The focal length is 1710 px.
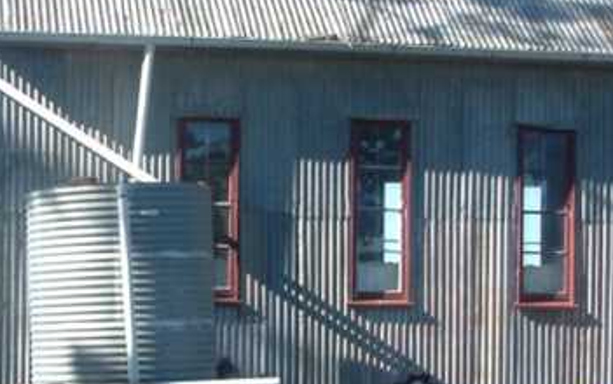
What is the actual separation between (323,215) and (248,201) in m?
0.87

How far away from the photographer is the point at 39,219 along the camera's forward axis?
17.0 meters

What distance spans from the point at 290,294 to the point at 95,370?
10.2ft

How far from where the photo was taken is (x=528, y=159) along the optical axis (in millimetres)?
19944

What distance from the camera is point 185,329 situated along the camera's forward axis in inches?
659

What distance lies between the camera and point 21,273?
1810 cm

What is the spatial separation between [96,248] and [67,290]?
54 cm

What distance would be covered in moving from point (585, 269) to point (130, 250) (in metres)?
5.99

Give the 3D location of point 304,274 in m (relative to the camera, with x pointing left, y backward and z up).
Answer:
(0.02, -19.03, -0.93)

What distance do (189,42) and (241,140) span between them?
50.0 inches

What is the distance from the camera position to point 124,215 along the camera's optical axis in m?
16.6

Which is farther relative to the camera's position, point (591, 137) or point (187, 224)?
point (591, 137)

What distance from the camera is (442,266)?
19.5 metres

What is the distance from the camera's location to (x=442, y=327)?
1939cm

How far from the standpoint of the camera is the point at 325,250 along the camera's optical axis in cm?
1913

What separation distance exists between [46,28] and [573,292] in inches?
265

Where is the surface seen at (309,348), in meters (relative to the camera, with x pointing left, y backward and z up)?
(-0.04, -18.97, -1.74)

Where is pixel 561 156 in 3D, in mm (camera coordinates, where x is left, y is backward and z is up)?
(-2970, -20018, 413)

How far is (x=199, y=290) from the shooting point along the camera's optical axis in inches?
662
